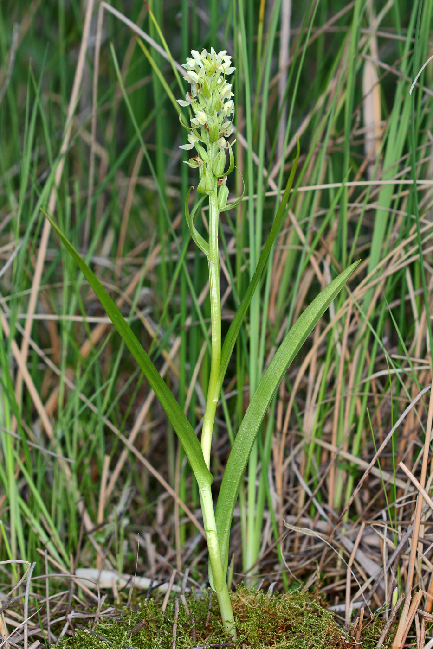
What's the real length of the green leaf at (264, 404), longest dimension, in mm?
200
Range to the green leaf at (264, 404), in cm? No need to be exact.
37
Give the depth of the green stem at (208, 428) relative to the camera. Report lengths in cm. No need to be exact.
38
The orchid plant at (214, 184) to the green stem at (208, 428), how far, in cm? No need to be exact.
15
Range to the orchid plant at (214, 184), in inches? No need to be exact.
14
